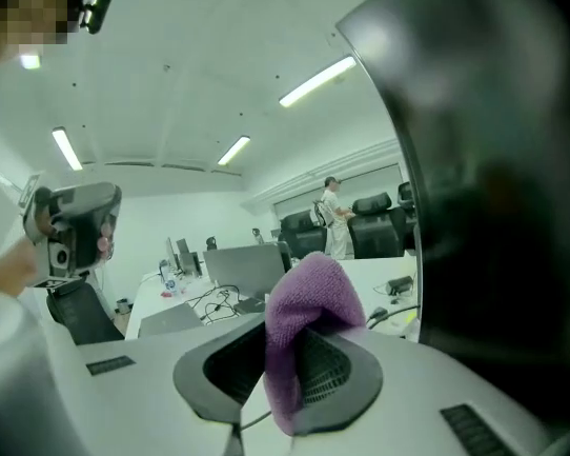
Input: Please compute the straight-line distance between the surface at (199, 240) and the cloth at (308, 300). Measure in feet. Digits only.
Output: 15.4
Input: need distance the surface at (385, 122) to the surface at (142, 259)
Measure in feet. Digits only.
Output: 19.6
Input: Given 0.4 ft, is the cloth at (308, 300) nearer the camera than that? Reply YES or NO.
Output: YES
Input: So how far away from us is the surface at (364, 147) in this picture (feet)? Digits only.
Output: 8.1
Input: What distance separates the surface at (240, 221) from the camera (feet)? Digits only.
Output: 17.2
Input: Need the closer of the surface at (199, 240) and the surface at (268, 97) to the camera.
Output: surface at (268, 97)
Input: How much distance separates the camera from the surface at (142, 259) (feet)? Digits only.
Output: 9.6
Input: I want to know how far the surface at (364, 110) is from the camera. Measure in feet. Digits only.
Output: 8.6
